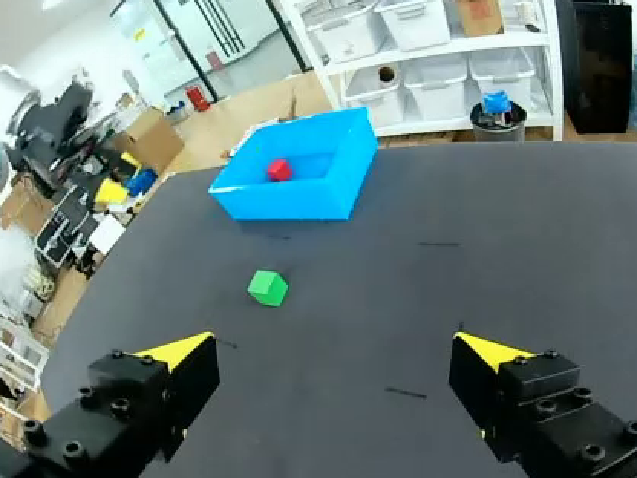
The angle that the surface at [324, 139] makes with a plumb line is 5°.
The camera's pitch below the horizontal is 42°.
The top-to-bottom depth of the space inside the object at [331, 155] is 69 mm.
